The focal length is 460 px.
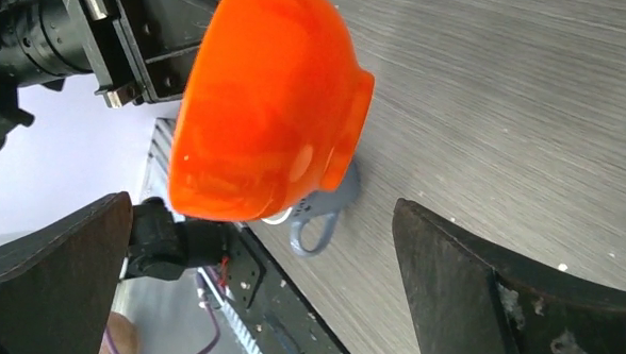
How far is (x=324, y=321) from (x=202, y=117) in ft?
1.27

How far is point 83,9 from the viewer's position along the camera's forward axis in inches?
8.47

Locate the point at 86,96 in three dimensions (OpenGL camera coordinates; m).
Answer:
(-0.379, 0.135, -0.730)

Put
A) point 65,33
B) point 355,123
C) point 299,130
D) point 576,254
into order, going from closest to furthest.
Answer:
point 299,130 < point 355,123 < point 65,33 < point 576,254

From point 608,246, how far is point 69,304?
0.973ft

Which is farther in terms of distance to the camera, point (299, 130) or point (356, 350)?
point (356, 350)

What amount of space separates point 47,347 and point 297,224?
0.32 m

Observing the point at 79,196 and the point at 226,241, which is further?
the point at 79,196

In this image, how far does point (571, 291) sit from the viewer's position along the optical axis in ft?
0.25

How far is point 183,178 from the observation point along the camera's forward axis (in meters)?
0.15

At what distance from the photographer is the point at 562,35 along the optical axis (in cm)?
30.5

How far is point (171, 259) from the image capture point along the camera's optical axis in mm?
535

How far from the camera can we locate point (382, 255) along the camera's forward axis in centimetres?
42.1

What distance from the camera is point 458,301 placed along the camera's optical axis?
0.337 feet

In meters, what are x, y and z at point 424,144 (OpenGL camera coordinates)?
(0.090, 0.028, -0.387)

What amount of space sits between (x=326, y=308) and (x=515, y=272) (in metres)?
0.41

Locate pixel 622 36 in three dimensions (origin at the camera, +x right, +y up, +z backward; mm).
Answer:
(180, 83, -281)

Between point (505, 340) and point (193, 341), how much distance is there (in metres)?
0.68

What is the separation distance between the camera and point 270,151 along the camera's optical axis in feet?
0.49

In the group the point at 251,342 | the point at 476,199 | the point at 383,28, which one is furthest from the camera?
the point at 251,342

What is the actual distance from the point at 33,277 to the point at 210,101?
7.3 cm

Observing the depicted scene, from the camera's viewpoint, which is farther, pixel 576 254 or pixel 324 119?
pixel 576 254

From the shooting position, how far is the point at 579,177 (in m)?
0.30
